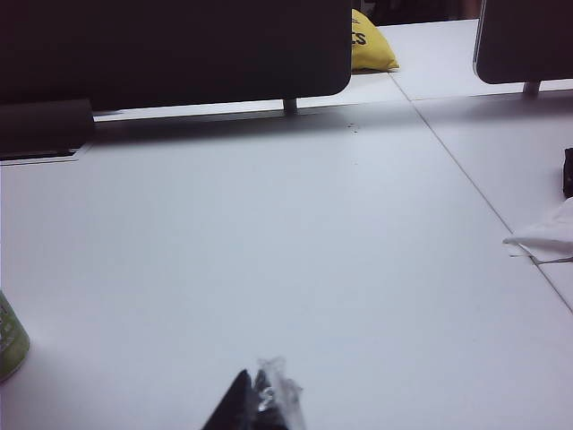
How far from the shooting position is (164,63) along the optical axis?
621 mm

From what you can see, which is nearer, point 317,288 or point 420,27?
point 317,288

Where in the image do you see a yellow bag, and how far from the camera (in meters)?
(370, 45), 0.800 meters

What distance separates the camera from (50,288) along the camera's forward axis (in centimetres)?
34.6

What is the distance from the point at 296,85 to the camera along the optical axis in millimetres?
649

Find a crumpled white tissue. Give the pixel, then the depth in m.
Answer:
(548, 234), 0.353 m

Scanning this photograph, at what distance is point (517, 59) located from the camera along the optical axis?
0.639 m

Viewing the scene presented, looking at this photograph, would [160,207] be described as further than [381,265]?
Yes

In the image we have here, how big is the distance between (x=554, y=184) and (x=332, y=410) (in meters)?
0.354

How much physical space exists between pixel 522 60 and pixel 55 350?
0.718 metres

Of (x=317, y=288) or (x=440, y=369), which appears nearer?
(x=440, y=369)

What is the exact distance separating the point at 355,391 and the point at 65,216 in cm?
36.2

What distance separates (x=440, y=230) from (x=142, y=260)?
275 mm

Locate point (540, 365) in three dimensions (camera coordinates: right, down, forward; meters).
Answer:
(0.155, 0.094, 0.254)

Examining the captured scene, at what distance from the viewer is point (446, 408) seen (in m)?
0.234

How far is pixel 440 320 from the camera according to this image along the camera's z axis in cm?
28.9

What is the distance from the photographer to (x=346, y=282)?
1.074ft

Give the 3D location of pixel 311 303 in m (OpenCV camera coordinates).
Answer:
(0.015, 0.068, 0.311)

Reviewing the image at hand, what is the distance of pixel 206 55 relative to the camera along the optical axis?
0.615 m
